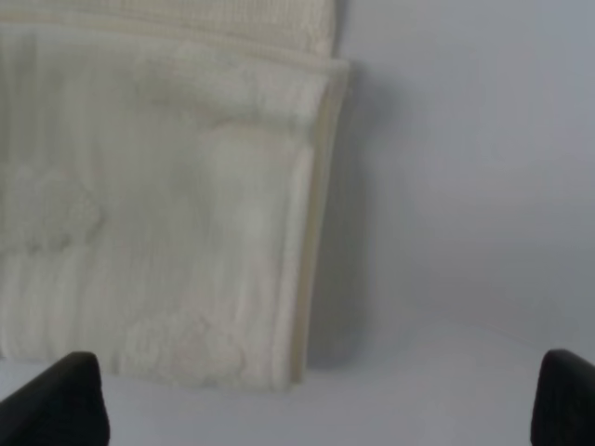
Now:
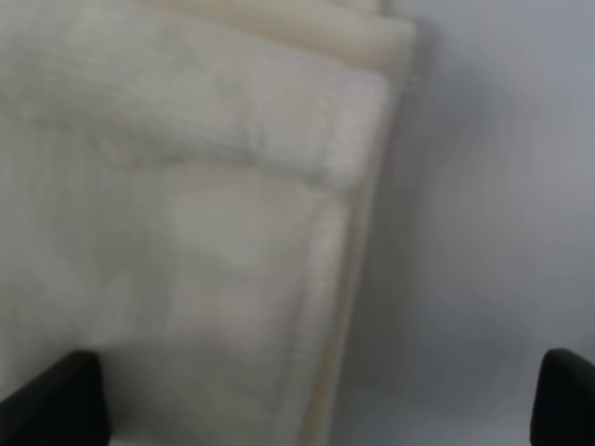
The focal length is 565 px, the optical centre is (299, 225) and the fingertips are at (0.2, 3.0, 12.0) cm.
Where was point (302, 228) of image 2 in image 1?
[286, 160]
